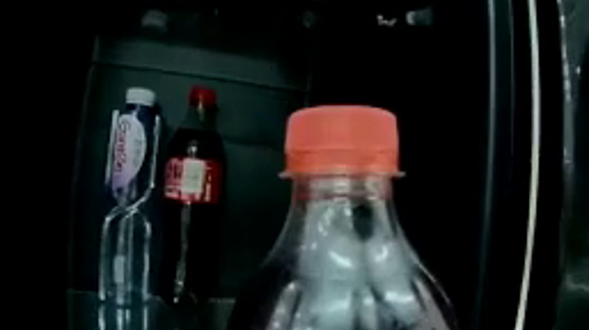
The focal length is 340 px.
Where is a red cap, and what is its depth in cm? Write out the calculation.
Pixel: (324, 138)
Edges: (287, 140), (397, 140)
Size in pixels = 397 - 287 = 110 px
Physical size ~ 2.7 cm
Depth = focal length * physical size / size in pixels = 340 * 2.7 / 110 = 8.3 cm
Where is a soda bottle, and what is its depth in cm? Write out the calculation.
Pixel: (195, 150)
Edges: (162, 194), (220, 197)
Size in pixels = sqrt((220 - 162)**2 + (197 - 194)**2) = 58 px
Physical size ~ 6.2 cm
Depth = focal length * physical size / size in pixels = 340 * 6.2 / 58 = 36.3 cm
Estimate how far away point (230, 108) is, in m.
0.433
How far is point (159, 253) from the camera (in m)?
0.359
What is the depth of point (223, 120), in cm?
43.0
